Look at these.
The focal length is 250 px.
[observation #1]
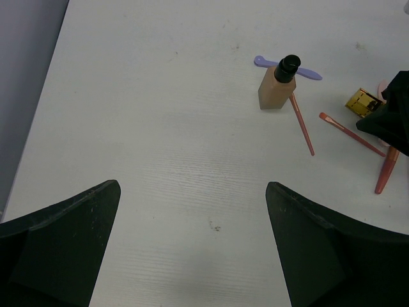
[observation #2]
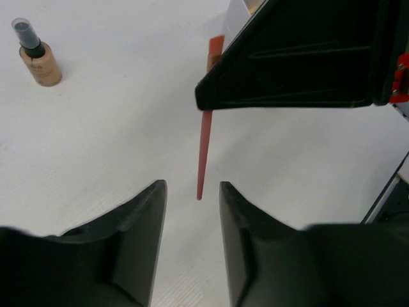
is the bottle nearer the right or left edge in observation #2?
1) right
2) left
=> 2)
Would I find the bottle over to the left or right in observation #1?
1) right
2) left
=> 1)
